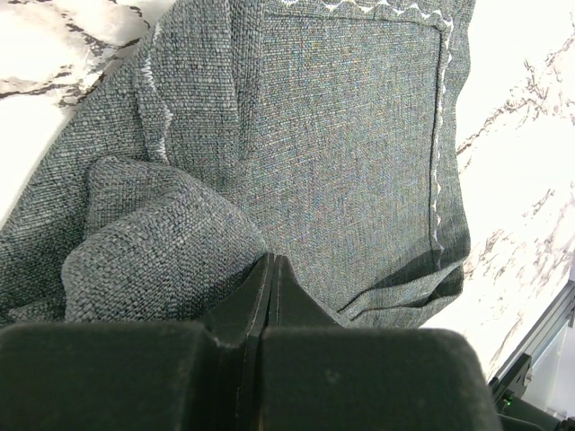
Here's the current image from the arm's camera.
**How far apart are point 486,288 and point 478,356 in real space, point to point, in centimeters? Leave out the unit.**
8.5

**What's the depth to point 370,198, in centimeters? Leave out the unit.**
19.3

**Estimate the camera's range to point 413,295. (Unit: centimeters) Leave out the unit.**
23.0

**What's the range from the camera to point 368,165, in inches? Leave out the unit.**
7.3

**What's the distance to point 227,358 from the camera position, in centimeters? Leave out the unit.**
4.4

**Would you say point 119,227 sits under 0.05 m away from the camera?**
No

